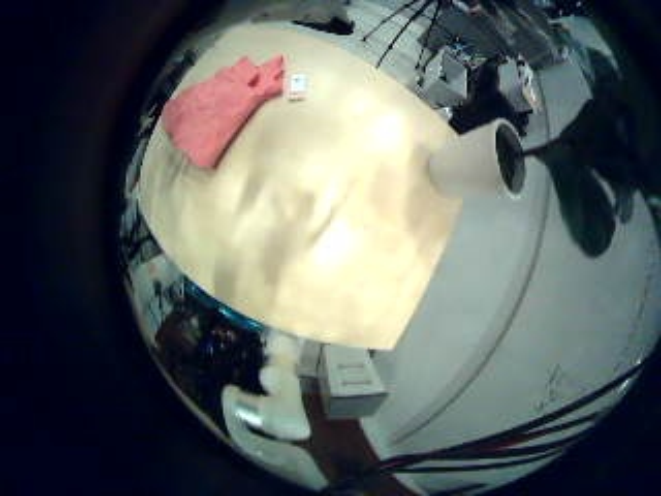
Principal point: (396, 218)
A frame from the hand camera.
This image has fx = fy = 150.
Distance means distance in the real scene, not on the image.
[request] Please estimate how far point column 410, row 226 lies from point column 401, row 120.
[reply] Approximately 0.30 meters.
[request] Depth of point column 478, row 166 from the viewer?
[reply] Approximately 0.28 meters.
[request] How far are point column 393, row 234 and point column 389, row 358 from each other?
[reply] Approximately 1.17 meters.
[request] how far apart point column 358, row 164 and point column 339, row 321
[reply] Approximately 0.41 meters.
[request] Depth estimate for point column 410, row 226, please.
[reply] Approximately 0.42 meters.
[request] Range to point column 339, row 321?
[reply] Approximately 0.35 meters.
